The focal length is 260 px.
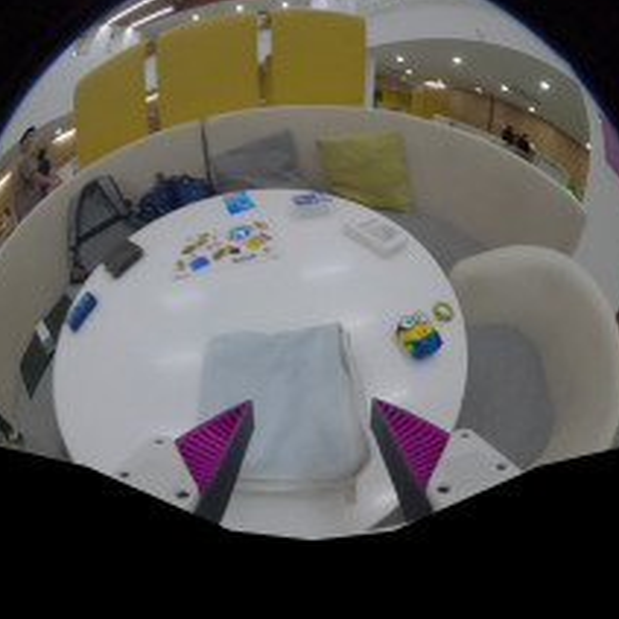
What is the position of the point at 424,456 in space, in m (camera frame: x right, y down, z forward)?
(0.050, 0.064, 0.089)

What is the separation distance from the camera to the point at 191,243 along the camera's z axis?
513mm

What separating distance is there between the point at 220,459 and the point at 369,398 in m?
0.233

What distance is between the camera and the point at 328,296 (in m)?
0.403

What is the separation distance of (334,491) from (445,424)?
0.518ft

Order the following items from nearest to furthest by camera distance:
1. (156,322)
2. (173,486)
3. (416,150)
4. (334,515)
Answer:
(173,486) → (334,515) → (156,322) → (416,150)

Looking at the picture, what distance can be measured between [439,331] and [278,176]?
3.267ft

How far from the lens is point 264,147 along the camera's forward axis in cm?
101.6

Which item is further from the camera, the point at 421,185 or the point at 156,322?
the point at 421,185

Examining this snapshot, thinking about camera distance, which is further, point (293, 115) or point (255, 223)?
point (293, 115)

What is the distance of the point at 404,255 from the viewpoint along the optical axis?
1.550 feet

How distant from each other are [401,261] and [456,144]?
2.881ft

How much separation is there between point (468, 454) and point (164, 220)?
777 mm

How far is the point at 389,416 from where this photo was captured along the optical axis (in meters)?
0.130

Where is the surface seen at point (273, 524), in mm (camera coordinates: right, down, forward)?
(-40, 228, 194)

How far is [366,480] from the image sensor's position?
227 millimetres

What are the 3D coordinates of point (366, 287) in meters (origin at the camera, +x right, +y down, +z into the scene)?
(0.094, -0.036, 0.415)

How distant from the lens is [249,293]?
0.409m

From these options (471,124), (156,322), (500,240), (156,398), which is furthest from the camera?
(471,124)

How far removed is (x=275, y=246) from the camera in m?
0.490

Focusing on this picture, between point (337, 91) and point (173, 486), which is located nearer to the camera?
point (173, 486)

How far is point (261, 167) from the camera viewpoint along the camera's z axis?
40.37 inches

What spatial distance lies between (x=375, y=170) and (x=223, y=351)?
1071 mm
